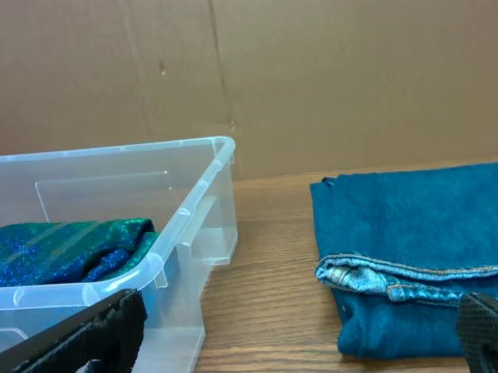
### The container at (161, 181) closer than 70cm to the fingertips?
yep

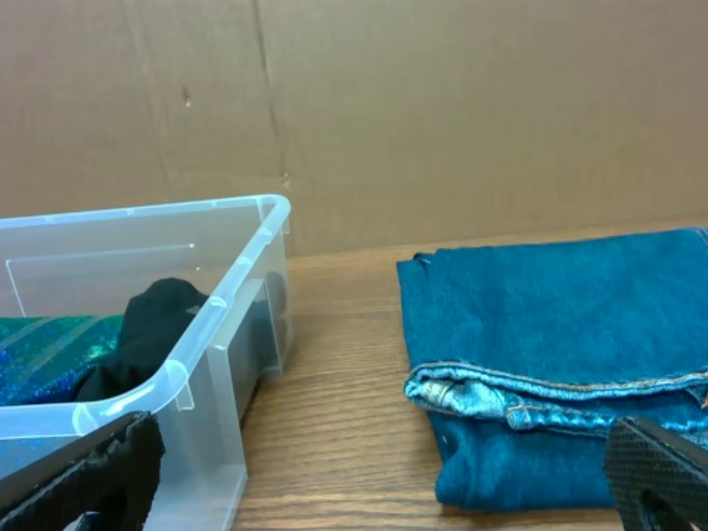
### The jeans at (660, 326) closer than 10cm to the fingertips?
nope

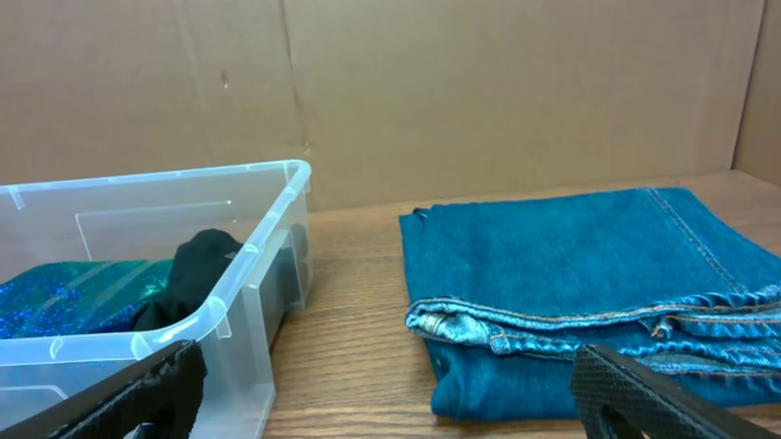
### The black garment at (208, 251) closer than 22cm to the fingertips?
nope

